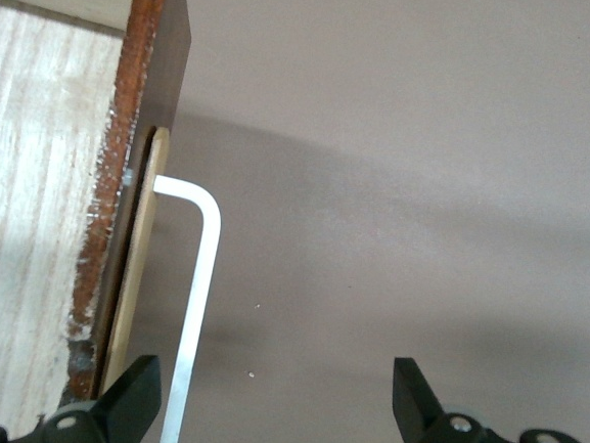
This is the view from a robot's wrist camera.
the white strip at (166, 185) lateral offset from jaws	Left: 4.3 centimetres
